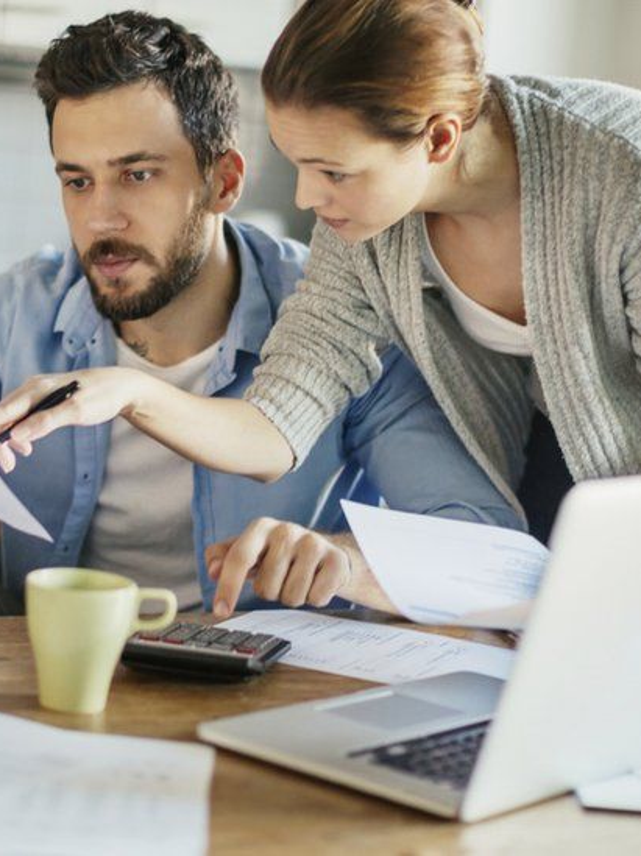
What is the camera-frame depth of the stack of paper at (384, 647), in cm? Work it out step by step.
Opposite edges: (218, 626), (508, 675)
True span across the view ≈ 26.4 cm
Apparent span = √((508 − 218)² + (675 − 626)²) = 294 px
Focal length ≈ 1550 px
Depth = focal length × true span ÷ apparent span = 1550 × 26.4 ÷ 294 = 139.2 cm
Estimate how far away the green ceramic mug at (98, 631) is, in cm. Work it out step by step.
Opposite edges: (24, 610), (177, 610)
True span across the view ≈ 11.2 cm
Apparent span = 177 − 24 = 153 px
Depth = focal length × true span ÷ apparent span = 1550 × 11.2 ÷ 153 = 113.5 cm
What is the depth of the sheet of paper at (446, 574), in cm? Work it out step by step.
Opposite edges: (345, 518), (549, 555)
True span across the view ≈ 16.0 cm
Apparent span = √((549 − 345)² + (555 − 518)²) = 207 px
Depth = focal length × true span ÷ apparent span = 1550 × 16.0 ÷ 207 = 119.8 cm
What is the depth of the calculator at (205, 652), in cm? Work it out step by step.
Opposite edges: (126, 642), (280, 658)
True span across the view ≈ 12.7 cm
Apparent span = √((280 − 126)² + (658 − 642)²) = 155 px
Depth = focal length × true span ÷ apparent span = 1550 × 12.7 ÷ 155 = 127.0 cm
